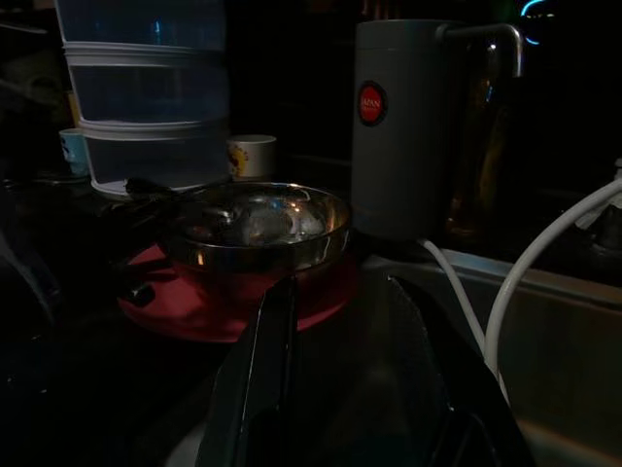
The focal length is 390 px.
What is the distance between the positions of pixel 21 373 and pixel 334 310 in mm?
227

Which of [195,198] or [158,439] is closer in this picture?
[158,439]

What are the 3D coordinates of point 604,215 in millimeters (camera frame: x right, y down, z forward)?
(330, -11, 432)

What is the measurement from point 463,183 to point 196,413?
1.213 ft

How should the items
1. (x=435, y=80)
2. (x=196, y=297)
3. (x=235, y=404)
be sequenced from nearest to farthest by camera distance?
(x=235, y=404), (x=196, y=297), (x=435, y=80)

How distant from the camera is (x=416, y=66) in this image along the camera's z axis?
1.266ft

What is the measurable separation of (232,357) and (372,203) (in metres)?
0.40

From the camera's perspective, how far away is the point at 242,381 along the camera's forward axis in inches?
2.70

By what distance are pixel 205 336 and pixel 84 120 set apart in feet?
1.55

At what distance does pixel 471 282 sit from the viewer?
1.431ft

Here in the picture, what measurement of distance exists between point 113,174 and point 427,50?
51.0 cm

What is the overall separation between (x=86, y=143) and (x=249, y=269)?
1.591ft

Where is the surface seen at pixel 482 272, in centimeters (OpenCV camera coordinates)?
(19.5, 5.3, 43.6)

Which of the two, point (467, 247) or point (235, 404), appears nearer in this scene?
point (235, 404)

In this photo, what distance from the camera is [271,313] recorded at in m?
0.09

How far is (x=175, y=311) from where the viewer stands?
0.30 metres

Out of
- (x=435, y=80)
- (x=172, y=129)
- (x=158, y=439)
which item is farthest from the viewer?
(x=172, y=129)

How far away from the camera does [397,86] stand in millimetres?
399

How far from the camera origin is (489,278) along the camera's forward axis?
43.5 cm

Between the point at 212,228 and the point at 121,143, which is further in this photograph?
the point at 121,143

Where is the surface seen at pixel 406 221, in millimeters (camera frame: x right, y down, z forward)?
(114, -5, 451)

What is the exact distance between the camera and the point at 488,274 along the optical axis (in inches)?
17.08

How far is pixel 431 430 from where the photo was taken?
0.225 ft
